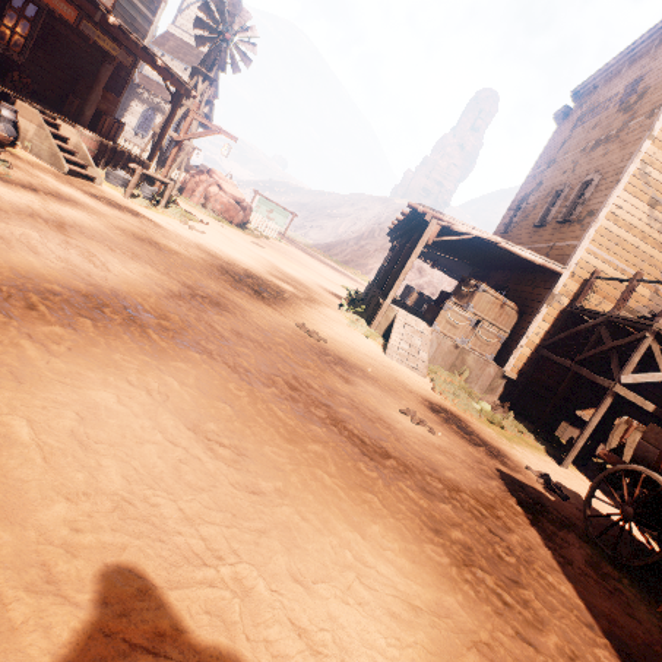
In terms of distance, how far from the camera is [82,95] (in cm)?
1406

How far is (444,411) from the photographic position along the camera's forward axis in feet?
27.7

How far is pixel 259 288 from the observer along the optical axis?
34.4ft

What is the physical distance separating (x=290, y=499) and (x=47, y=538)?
1.47m

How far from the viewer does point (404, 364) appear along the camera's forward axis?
10.8 meters

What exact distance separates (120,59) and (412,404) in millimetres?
12089

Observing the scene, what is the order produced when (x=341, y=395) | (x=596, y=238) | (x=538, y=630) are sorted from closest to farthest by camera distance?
(x=538, y=630), (x=341, y=395), (x=596, y=238)

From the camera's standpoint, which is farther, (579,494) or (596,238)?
(596,238)

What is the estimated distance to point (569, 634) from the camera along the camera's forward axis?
128 inches

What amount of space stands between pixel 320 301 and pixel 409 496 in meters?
10.0

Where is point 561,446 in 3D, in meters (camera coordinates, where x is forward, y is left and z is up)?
(11.15, -5.73, -2.86)

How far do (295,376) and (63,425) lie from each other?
3246 millimetres

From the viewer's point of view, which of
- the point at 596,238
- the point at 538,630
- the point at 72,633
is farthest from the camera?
the point at 596,238

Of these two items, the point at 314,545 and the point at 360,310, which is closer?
the point at 314,545

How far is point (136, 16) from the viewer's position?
1503 cm

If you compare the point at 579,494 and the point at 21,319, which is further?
the point at 579,494

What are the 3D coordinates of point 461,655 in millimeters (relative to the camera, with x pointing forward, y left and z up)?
(2500, -717, -1775)

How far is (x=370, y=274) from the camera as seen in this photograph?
5717 cm

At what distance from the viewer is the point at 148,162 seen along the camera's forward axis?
15.9 metres

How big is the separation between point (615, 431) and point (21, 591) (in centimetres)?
674

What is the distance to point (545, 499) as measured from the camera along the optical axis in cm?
637

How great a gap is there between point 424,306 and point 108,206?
16.2 metres

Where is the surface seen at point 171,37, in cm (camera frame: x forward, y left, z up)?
(3660, 1193, 2226)
